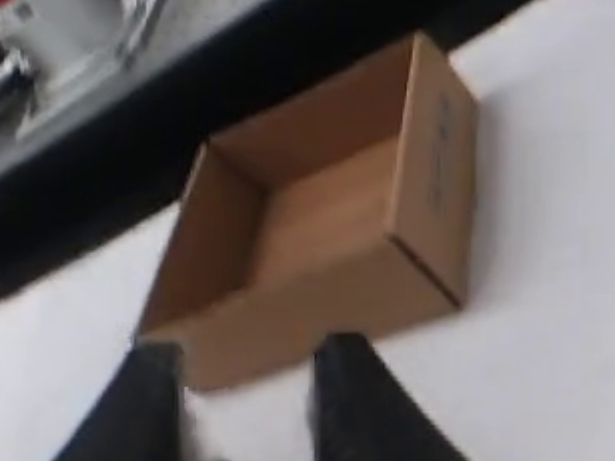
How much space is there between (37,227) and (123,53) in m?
0.165

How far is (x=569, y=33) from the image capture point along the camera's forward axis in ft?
1.585

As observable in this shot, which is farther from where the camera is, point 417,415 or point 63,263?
point 63,263

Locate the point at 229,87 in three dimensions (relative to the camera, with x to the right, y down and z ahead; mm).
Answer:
(-57, -104, 710)

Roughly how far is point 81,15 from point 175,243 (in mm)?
372

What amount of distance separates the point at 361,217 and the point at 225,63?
0.248 metres

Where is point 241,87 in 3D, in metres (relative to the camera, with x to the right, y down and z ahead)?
(-0.048, -0.104, 0.708)

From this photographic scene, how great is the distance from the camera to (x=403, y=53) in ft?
1.597

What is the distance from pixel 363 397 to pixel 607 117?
1.121ft

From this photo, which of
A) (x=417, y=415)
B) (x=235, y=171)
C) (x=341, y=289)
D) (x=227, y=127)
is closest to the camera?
(x=417, y=415)

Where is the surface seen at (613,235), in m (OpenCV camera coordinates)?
(0.111, 0.001, 0.372)

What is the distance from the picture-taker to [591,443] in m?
0.315

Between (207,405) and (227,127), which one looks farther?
(227,127)

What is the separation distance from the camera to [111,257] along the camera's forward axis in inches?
25.41

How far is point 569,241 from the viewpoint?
38.4cm

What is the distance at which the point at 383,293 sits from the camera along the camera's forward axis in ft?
1.287

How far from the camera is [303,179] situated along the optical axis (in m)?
0.559

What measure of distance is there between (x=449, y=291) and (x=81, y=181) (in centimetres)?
46.5

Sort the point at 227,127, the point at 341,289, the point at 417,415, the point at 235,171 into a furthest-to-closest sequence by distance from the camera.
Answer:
the point at 227,127 > the point at 235,171 > the point at 341,289 > the point at 417,415

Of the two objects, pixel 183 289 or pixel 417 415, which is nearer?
pixel 417 415

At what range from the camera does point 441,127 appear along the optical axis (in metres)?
0.443

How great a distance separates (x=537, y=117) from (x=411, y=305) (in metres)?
0.120

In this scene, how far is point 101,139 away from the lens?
2.477 feet
